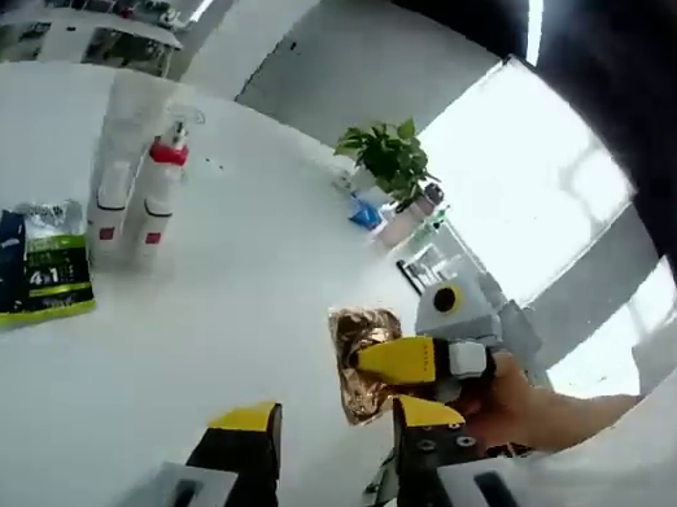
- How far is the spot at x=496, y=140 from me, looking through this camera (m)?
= 1.93
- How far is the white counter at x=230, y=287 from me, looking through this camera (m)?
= 0.32
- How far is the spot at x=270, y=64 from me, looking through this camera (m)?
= 2.76
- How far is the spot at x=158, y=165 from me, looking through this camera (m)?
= 0.20
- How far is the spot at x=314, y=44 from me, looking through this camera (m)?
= 2.52
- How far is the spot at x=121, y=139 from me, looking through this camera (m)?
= 0.16
